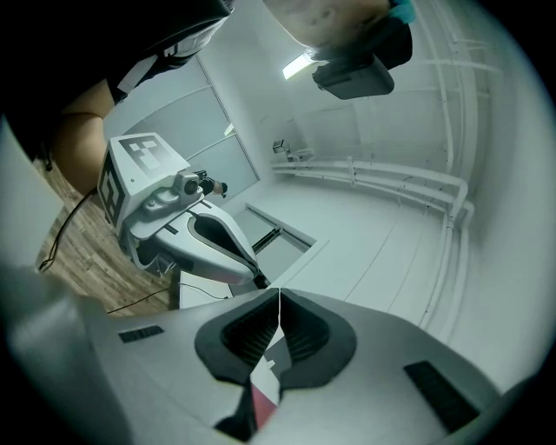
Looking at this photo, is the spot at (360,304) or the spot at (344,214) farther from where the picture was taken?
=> the spot at (344,214)
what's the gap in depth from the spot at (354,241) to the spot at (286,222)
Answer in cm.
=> 67 cm
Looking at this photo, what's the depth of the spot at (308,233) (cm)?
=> 153 cm
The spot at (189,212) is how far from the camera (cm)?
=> 13 cm
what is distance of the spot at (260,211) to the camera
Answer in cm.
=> 251 cm
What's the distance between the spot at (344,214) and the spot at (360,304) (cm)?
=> 106 cm
